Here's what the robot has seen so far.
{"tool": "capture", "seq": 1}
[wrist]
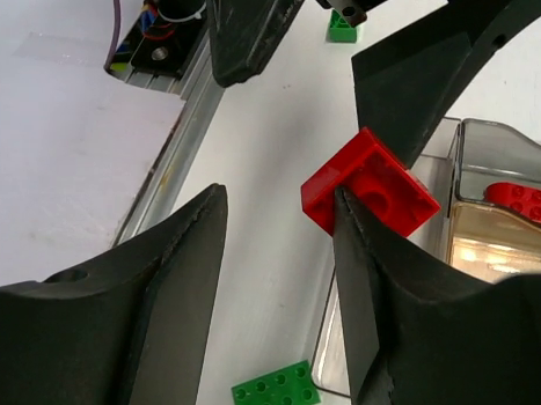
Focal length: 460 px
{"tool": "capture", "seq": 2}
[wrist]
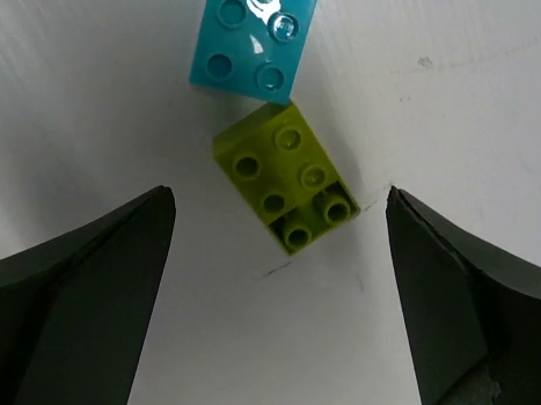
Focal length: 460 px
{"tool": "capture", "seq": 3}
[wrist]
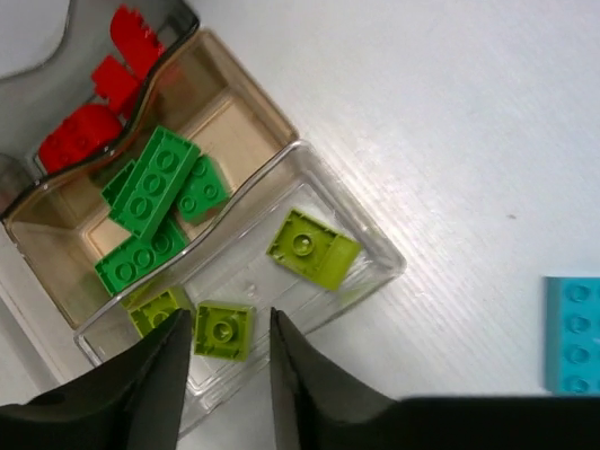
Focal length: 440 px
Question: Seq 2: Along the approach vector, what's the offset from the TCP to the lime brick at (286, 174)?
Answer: approximately 0.3 inches

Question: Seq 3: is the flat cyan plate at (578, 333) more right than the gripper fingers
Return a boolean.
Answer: true

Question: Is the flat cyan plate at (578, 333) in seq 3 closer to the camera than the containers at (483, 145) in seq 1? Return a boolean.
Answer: true

